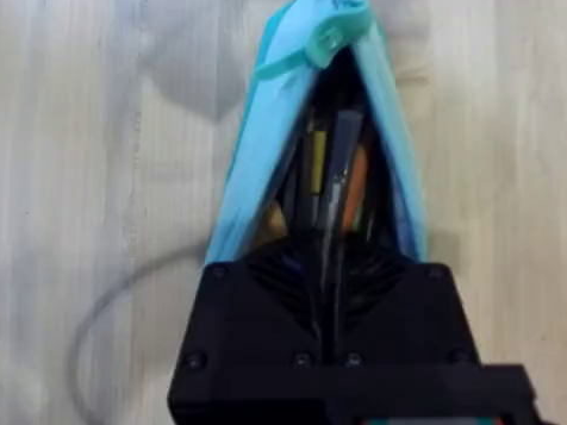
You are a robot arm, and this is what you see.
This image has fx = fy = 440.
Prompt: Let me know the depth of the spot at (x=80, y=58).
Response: 283 millimetres

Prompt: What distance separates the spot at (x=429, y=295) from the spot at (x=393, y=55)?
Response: 194 millimetres

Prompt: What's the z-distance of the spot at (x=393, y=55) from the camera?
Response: 280 millimetres

